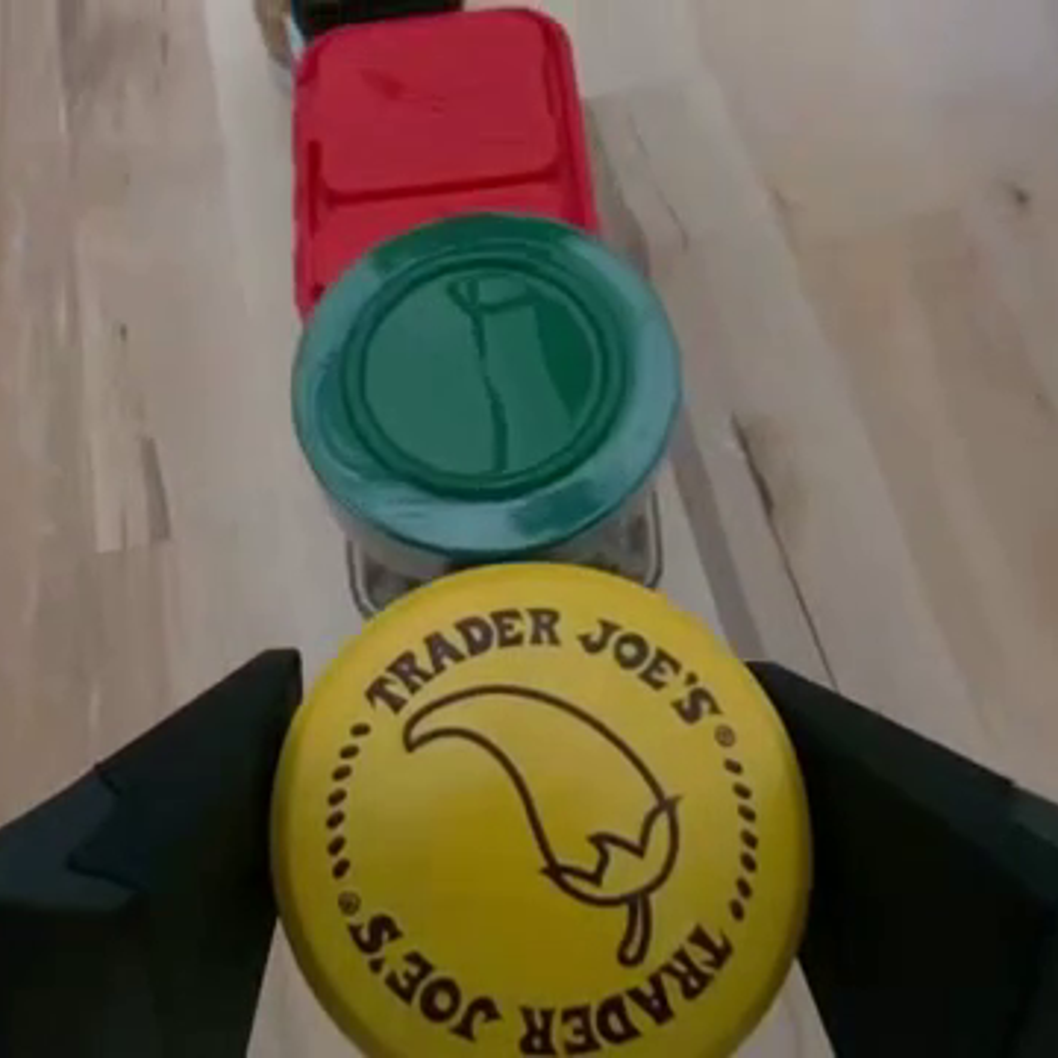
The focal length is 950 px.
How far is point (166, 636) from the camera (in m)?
0.21
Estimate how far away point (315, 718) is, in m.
0.09
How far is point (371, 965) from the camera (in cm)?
7.9
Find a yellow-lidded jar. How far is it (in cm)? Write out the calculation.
Pixel: (545, 833)
Opposite edges: (274, 811), (803, 811)
Size in the image = 803 - 274 = 529 px
Actual size ≈ 4.6 cm
Depth = focal length × actual size / size in the image = 950 × 4.6 / 529 = 8.3 cm
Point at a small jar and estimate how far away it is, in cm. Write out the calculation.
Pixel: (486, 365)
Opposite edges: (298, 425), (678, 385)
Size in the image = √((678 - 298)² + (425 - 385)²) = 382 px
Actual size ≈ 4.2 cm
Depth = focal length × actual size / size in the image = 950 × 4.2 / 382 = 10.4 cm
